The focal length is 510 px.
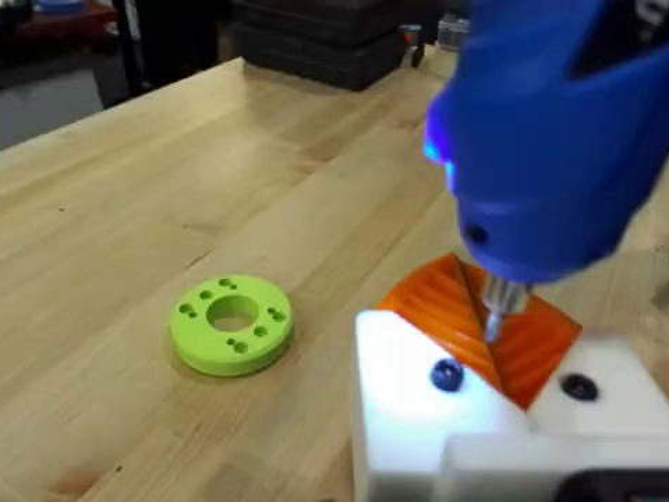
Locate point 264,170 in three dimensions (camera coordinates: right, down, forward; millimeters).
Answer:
(-80, -91, 577)

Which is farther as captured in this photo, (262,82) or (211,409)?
(262,82)

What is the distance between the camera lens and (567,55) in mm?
87

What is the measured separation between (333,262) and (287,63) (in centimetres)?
47.4

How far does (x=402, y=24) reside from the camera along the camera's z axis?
0.841 m

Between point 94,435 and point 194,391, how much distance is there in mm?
64

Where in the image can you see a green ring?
[233, 324]

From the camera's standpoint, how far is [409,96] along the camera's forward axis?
2.544 ft

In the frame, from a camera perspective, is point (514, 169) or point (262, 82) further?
point (262, 82)

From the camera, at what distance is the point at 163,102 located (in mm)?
710

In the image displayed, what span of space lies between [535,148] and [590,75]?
0.015 metres

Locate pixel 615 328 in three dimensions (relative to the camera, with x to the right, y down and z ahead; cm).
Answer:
(22.5, 6.2, 40.7)

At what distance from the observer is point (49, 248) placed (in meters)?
0.449

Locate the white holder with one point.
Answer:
[450, 405]

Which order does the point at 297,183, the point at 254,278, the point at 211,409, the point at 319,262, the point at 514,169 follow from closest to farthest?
the point at 514,169, the point at 211,409, the point at 254,278, the point at 319,262, the point at 297,183

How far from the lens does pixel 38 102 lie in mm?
1444

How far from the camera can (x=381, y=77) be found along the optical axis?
0.822 metres

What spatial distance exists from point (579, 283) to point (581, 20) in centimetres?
40.8

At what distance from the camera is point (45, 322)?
38.1 cm
